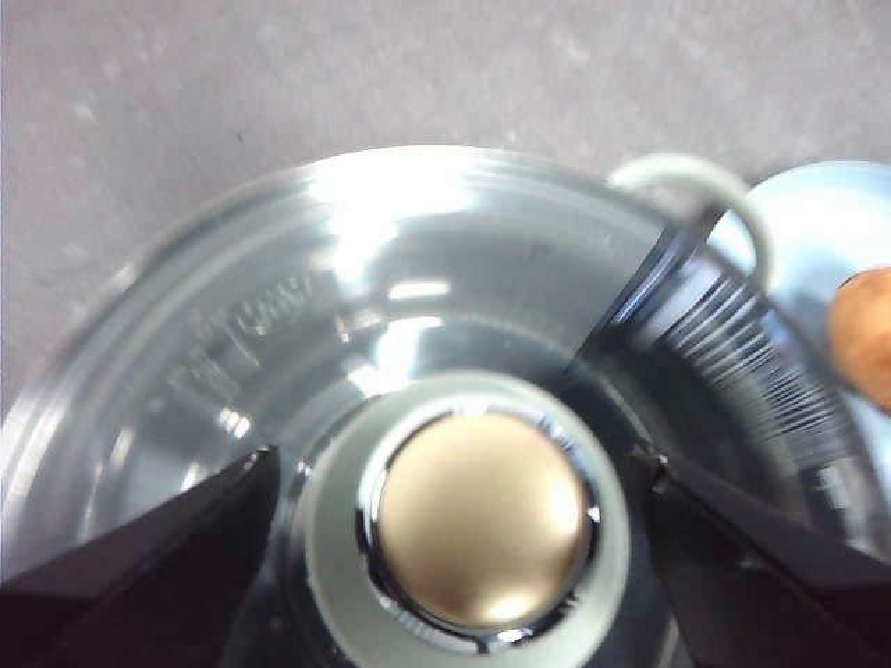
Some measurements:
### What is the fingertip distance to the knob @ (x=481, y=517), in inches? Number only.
0.8

